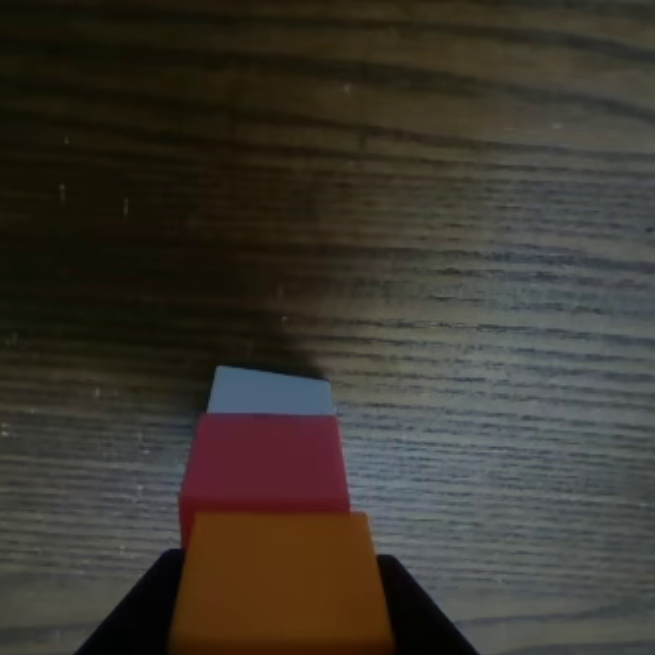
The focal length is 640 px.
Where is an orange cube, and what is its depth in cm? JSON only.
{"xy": [282, 640], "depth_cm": 7.5}
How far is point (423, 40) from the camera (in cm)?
11.9
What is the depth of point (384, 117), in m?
0.12
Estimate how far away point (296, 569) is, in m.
0.09
